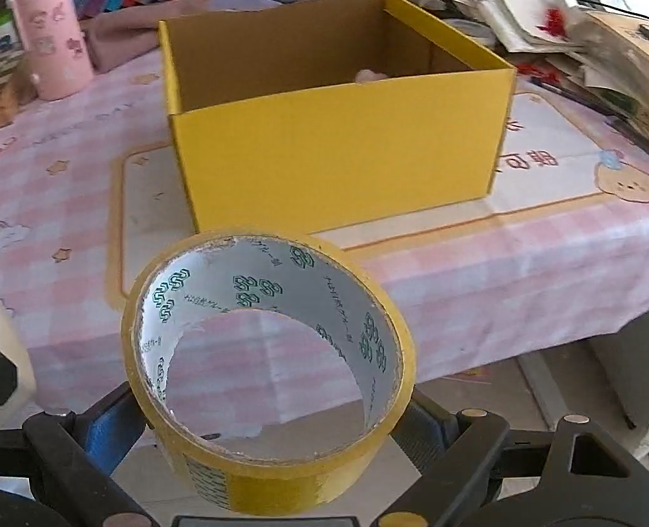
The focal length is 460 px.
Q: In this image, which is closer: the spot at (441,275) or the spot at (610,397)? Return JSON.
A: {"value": "spot at (441,275)"}
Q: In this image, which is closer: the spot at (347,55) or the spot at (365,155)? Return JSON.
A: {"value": "spot at (365,155)"}
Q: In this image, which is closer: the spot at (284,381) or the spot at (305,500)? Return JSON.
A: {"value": "spot at (305,500)"}
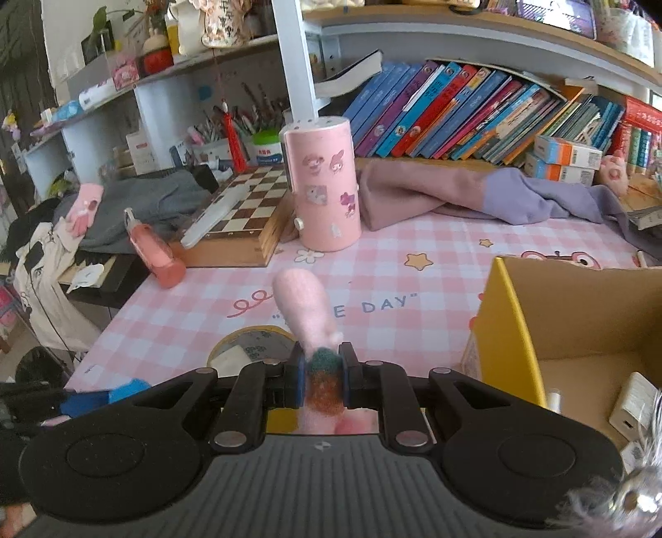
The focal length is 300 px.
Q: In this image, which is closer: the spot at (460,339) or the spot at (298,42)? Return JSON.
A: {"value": "spot at (460,339)"}
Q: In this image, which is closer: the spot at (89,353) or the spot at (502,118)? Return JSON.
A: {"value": "spot at (89,353)"}
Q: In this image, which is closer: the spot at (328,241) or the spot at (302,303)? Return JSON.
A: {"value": "spot at (302,303)"}
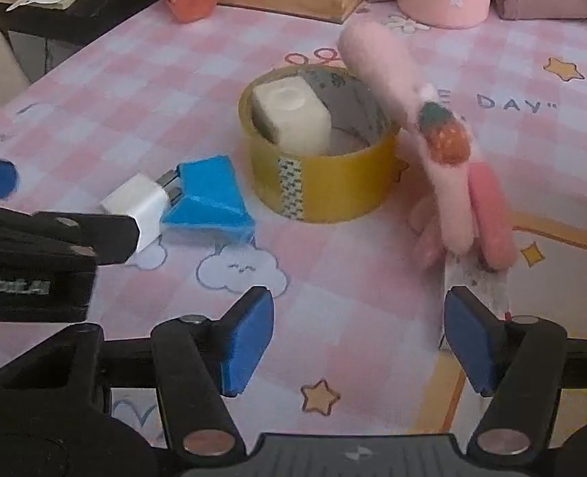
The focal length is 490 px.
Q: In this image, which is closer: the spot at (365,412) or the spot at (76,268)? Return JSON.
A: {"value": "spot at (76,268)"}
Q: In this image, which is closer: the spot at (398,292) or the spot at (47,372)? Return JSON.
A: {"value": "spot at (47,372)"}
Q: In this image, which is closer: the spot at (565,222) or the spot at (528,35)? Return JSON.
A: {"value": "spot at (565,222)"}
